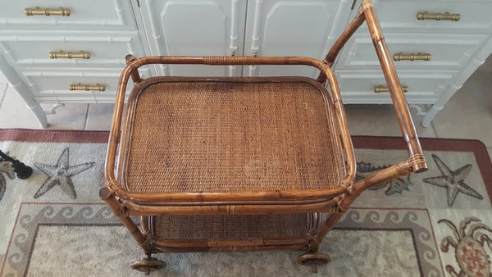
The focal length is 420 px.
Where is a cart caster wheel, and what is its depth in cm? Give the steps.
Position in the image: (313, 260)
Opposite edges: (298, 260), (330, 260)
Size in the image = 330 - 298 = 32 px
Real size ≈ 10.8 cm
Depth = focal length * real size / size in the image = 420 * 10.8 / 32 = 141.8 cm
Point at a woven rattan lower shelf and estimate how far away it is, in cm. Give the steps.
Position in the image: (230, 227)
Opposite edges: (145, 227), (316, 225)
Size in the image = sqrt((316 - 145)^2 + (227 - 225)^2) = 171 px
Real size ≈ 57.2 cm
Depth = focal length * real size / size in the image = 420 * 57.2 / 171 = 140.5 cm
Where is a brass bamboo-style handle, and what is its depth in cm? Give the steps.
Position in the image: (47, 11)
Opposite edges: (24, 11), (70, 11)
Size in the image = 70 - 24 = 46 px
Real size ≈ 13.7 cm
Depth = focal length * real size / size in the image = 420 * 13.7 / 46 = 125.1 cm
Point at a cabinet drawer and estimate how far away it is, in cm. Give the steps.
Position in the image: (413, 44)
Opposite edges: (341, 54), (479, 47)
Size in the image = sqrt((479 - 341)^2 + (54 - 47)^2) = 138 px
Real size ≈ 47.5 cm
Depth = focal length * real size / size in the image = 420 * 47.5 / 138 = 144.6 cm
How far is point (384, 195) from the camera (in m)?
1.625
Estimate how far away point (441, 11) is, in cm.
132.1
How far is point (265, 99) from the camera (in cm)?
127.3
